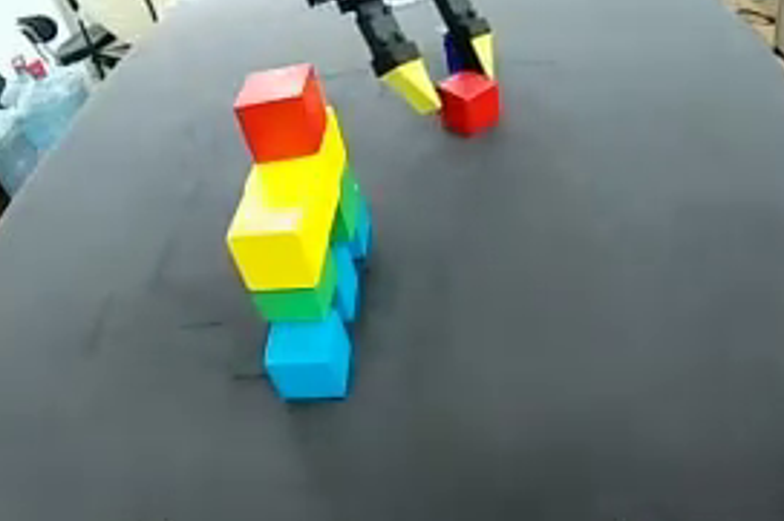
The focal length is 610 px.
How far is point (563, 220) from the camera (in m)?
0.326
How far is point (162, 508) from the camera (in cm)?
25.5
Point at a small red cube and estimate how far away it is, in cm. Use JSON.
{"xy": [471, 96], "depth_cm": 37.2}
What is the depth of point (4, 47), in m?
2.114
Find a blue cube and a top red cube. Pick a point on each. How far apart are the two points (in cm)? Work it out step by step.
Blue cube: pixel (306, 352), depth ~ 25.9 cm
Top red cube: pixel (281, 107), depth ~ 23.0 cm
Gap in the image plane ~ 9.9 cm
Depth gap = 25.9 - 23.0 = 2.9 cm
Total distance = sqrt(gap in the image plane**2 + depth gap**2) = sqrt(9.9**2 + 2.9**2) = 10.3 cm
